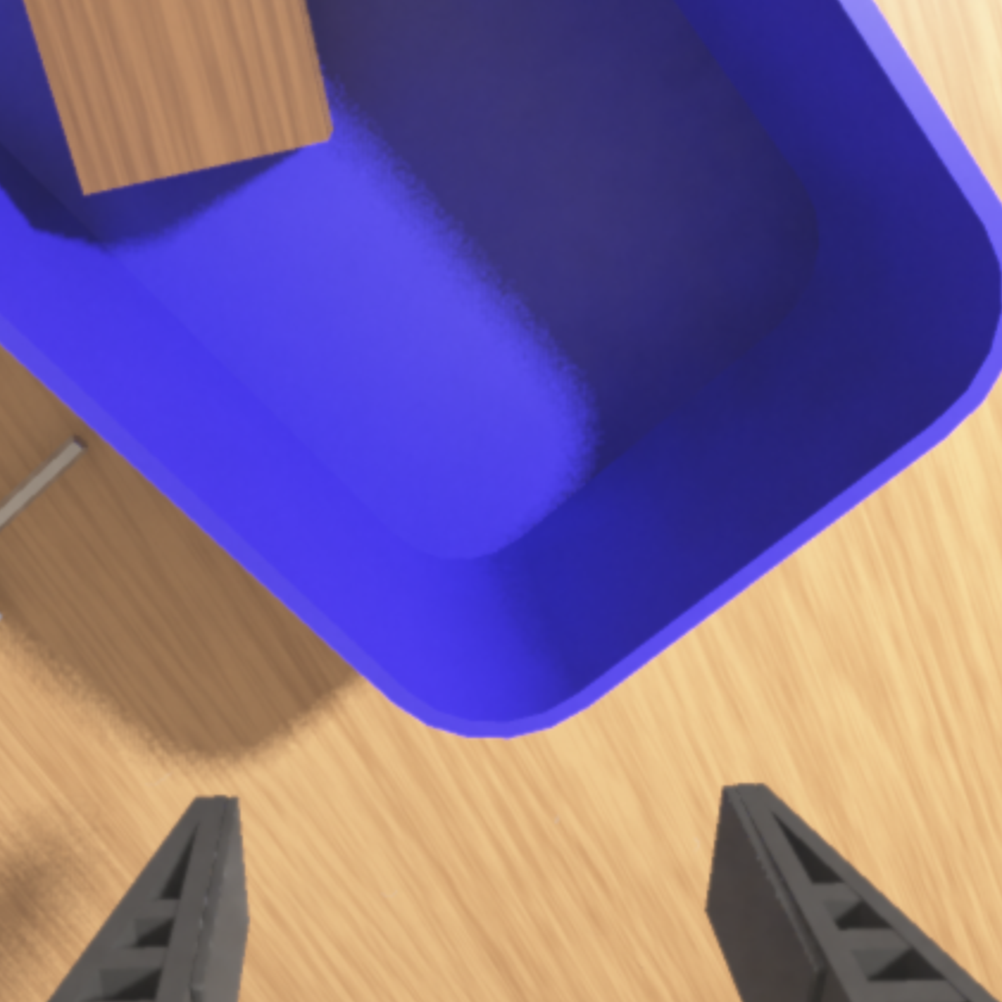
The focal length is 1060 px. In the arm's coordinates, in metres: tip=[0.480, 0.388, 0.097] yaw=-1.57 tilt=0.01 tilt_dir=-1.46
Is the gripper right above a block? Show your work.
Block: pixel (177, 74)
Where the gripper would land: (419, 474)
Gap right in the image ≈ -0.037 m
Gap up in the image ≈ 0.075 m
Image right, in the arm's axes = (cos(yaw), sin(yaw)) = (cos(-1.57), sin(-1.57)) = (0.001, -1.000)
Image up, in the arm's axes = (-sin(yaw), cos(yaw)) = (1.000, 0.001)
Move = gap right × image right + gap up × image up = -0.037 × (0.001, -1.000) + 0.075 × (1.000, 0.001) = (0.075, 0.037) m
New position = tip + move = (0.480, 0.388) + (0.075, 0.037) = (0.555, 0.425) m
Distance to move = √(0.075² + 0.037²) = 0.084 m
Lined up (within 0.02 m)? 0.084 ≥ 0.02, so no
